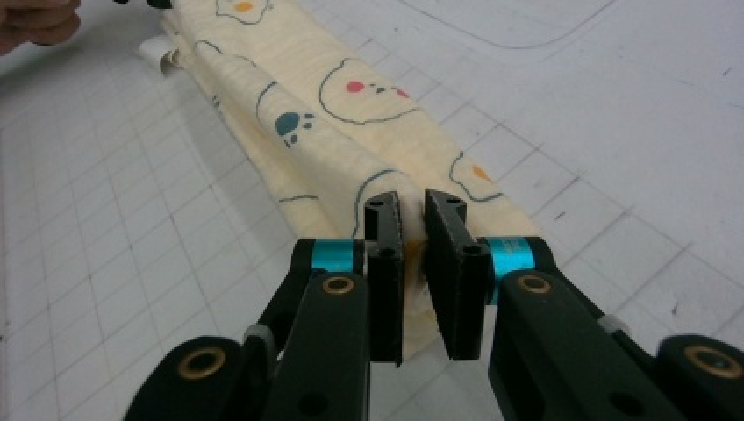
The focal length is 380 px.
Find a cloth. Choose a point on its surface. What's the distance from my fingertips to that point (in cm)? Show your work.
Where the fingertips would meet: pixel (401, 232), depth ≈ 11.2 cm
Cloth: pixel (343, 141), depth ≈ 13.8 cm
Forward = object depth - fingertip depth = 13.8 - 11.2 = 2.6 cm
Right of the fingertips ≈ -1.9 cm
Down from the fingertips ≈ -3.1 cm
Total distance = √(forward² + right² + down²) = √(2.6² + (-1.9)² + (-3.1)²) = 4.5 cm
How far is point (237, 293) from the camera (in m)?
0.155
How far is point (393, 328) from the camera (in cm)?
7.7
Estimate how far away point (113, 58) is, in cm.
29.5
